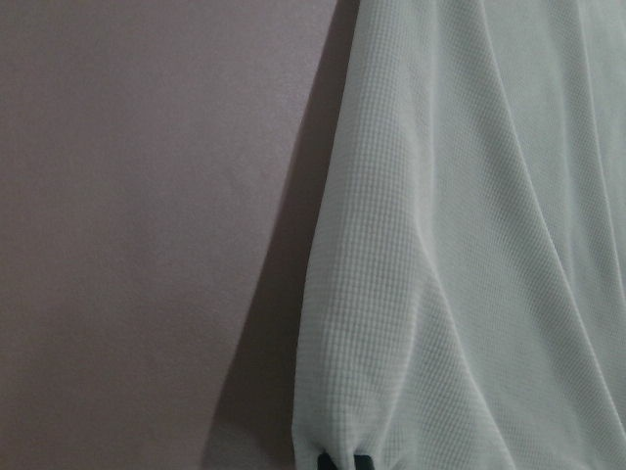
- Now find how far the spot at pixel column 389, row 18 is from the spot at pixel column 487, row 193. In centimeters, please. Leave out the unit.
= 10.4
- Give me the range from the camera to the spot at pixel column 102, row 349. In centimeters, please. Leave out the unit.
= 13.9
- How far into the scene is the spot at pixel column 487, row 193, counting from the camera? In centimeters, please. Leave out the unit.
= 24.4
